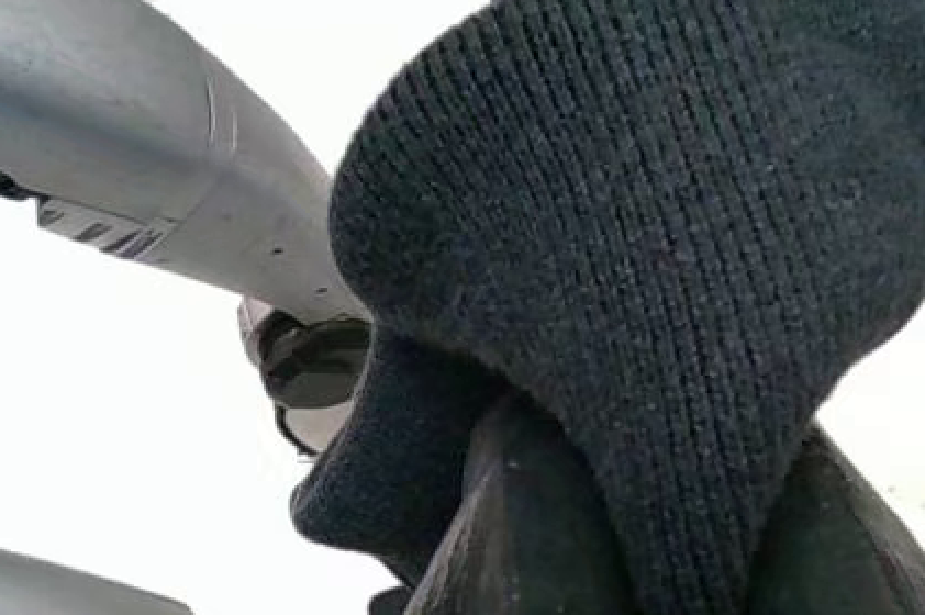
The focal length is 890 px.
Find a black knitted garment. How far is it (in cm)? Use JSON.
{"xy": [658, 192], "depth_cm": 6.1}
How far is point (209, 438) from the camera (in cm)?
89.4
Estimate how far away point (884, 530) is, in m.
0.060
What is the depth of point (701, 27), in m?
0.064
